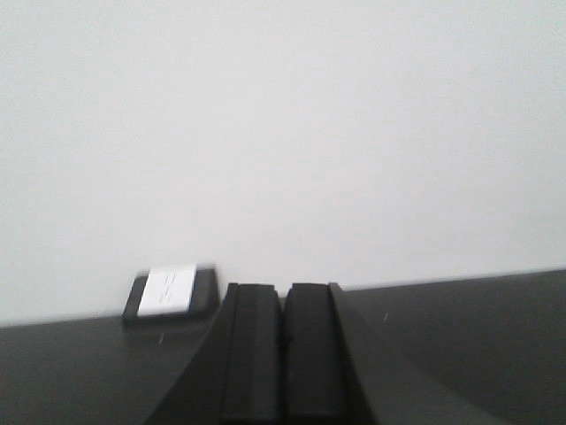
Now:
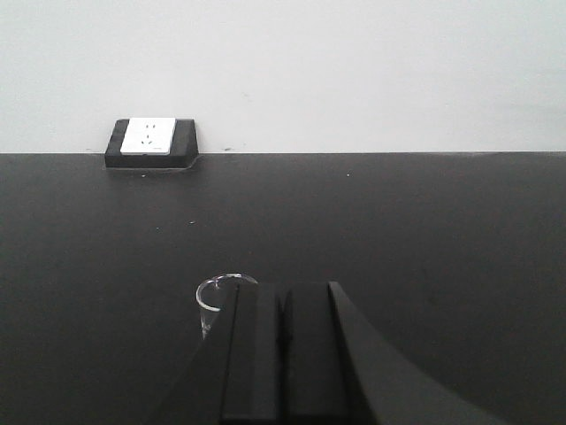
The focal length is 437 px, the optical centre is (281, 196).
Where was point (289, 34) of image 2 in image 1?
[300, 174]
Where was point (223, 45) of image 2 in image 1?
[236, 192]
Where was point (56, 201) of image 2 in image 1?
[69, 384]
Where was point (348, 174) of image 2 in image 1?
[382, 312]
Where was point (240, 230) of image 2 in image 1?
hidden
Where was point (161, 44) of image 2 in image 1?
[175, 199]
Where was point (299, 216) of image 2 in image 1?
hidden
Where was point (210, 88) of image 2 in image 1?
[227, 235]
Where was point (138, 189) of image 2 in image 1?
[156, 358]
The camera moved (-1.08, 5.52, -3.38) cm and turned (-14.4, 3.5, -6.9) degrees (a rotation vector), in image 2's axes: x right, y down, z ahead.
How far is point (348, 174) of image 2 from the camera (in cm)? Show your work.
Match in image 1: (382, 312)
Lens distortion: small
Corrected for the turn = (382, 312) rotated by (14.4, -3.5, 6.9) degrees = (344, 208)
Parallax in y = 208 - 174 = 34 px
Pixels from centre = 208 - 196 = 12 px
Depth = (focal length * move down - pixels from centre * move ahead) / parallax = (437 * 5.52 - 12 * (-3.38)) / 34 = (2412.24 - (-40.56)) / 34 = 2452.8 / 34 = 72.1 cm
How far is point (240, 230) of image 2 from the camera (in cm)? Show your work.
Match in image 1: hidden, so can't triangulate
Estimated depth ~ 54.9 cm
